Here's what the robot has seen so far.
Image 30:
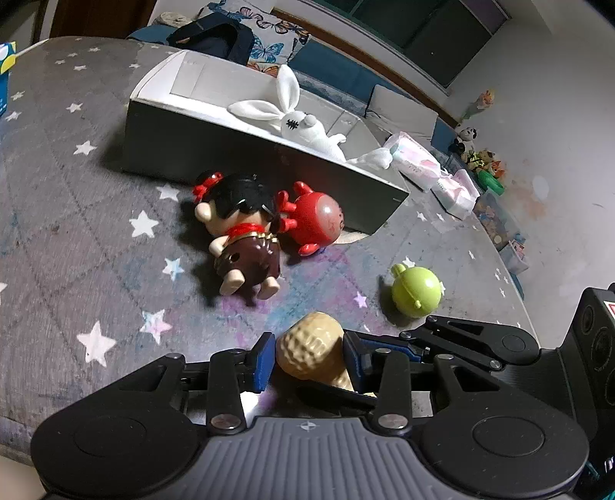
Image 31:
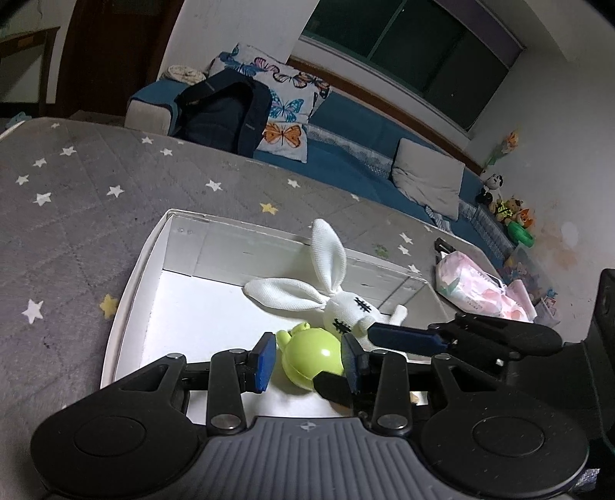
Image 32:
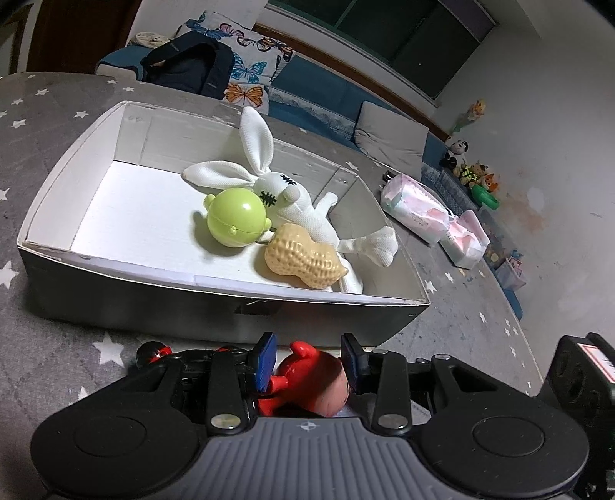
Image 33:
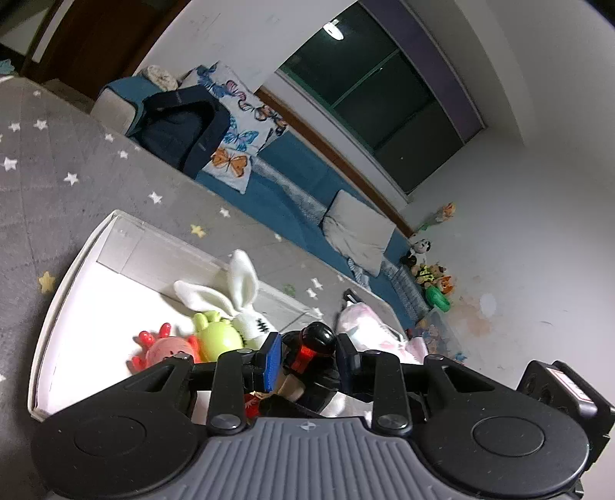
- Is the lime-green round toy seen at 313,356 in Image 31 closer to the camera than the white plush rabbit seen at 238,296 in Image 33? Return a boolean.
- true
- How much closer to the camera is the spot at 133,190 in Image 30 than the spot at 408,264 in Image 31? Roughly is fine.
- 263 mm
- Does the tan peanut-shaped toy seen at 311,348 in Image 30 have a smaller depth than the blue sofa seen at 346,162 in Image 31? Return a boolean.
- true
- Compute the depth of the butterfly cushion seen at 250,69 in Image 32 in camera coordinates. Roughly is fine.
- 1214 mm
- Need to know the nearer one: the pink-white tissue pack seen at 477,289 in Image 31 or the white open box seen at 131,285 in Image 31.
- the white open box
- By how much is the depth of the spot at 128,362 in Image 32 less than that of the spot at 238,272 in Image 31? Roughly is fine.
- 113 mm
